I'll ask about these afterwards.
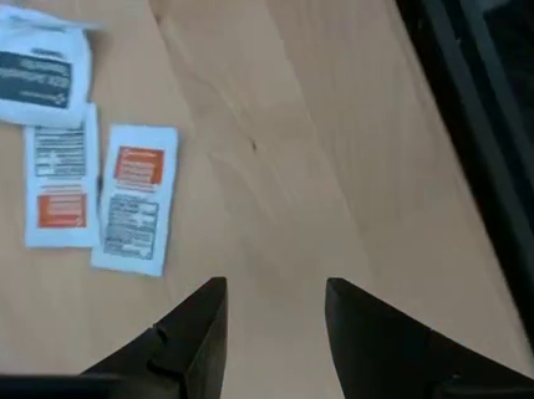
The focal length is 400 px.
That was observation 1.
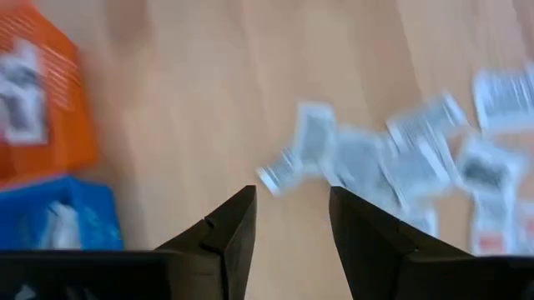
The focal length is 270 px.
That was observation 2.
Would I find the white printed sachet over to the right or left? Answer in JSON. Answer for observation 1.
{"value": "left"}
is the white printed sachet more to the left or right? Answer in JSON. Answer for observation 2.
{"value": "right"}
